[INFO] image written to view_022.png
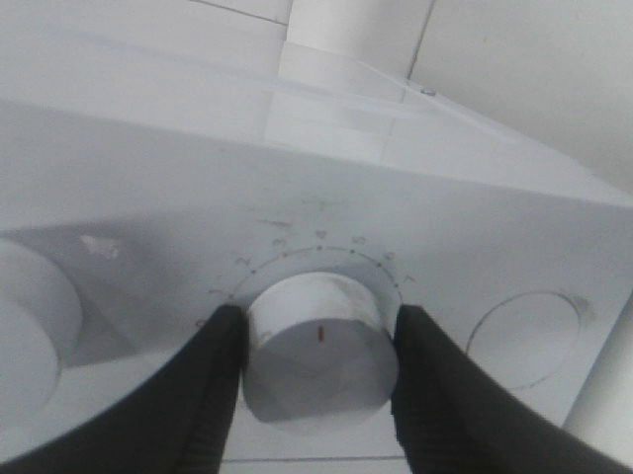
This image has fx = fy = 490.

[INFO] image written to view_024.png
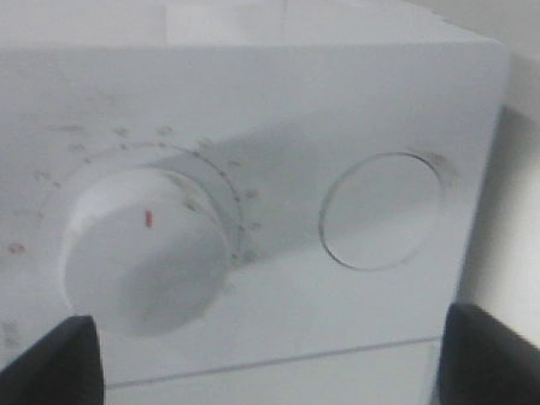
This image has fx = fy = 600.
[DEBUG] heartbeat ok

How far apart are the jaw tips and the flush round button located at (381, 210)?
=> 2 in
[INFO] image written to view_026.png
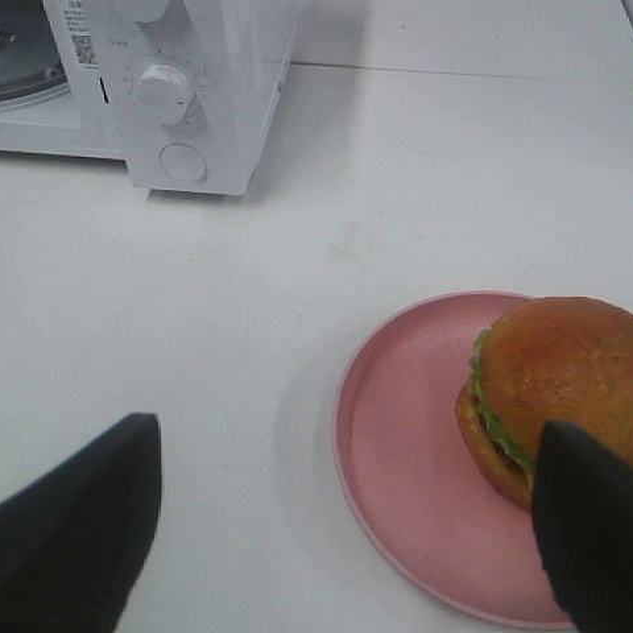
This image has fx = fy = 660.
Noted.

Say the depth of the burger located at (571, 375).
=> 12 in
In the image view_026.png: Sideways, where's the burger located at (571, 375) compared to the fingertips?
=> 4 in right
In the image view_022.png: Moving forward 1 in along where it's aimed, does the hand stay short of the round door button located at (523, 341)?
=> no
